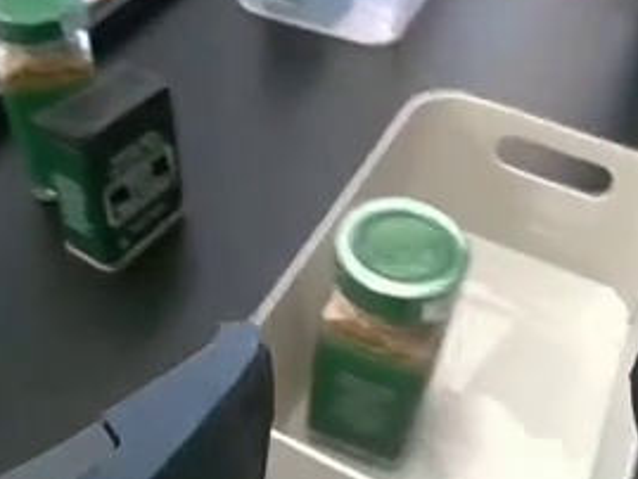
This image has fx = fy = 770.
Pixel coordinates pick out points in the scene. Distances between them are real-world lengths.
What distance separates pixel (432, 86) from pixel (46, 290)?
272 mm
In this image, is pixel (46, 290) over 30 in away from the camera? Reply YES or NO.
NO
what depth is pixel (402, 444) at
297 mm
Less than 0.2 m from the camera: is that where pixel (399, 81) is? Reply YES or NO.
NO
